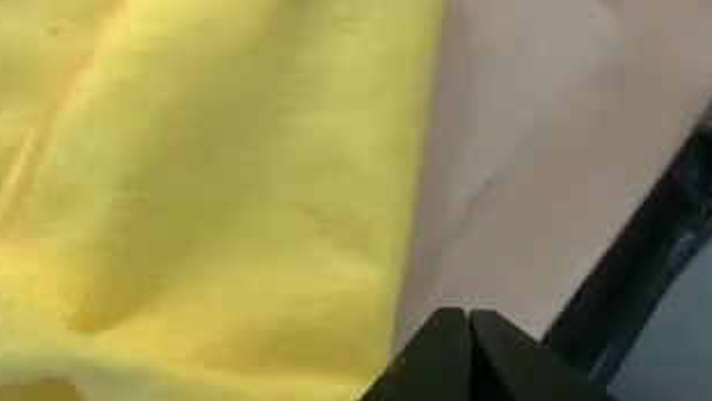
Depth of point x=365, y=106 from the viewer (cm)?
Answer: The distance from the camera to point x=365, y=106 is 23.1 cm.
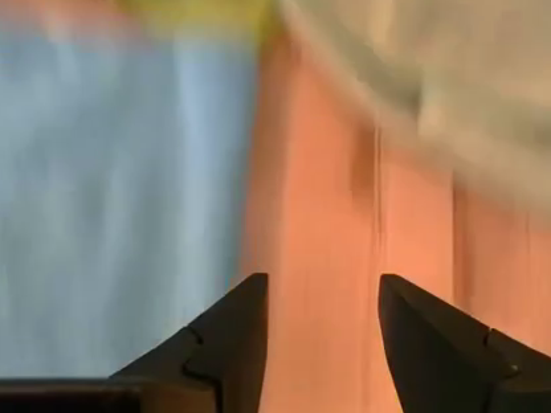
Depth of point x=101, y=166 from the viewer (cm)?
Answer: The distance from the camera to point x=101, y=166 is 19.5 cm.
